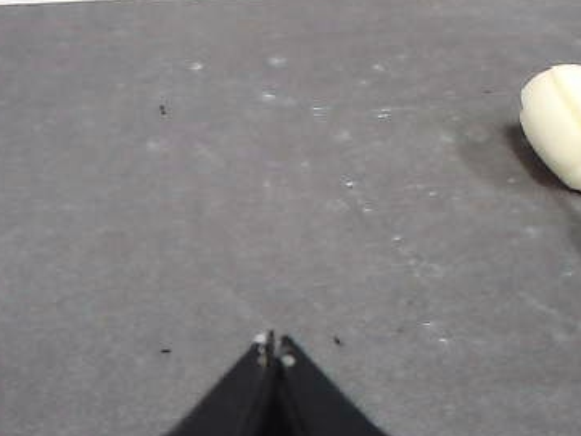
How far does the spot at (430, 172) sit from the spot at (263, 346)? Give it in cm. 32.3
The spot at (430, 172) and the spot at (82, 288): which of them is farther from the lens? spot at (430, 172)
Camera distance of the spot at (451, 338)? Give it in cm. 31.1
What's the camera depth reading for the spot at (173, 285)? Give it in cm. 34.2
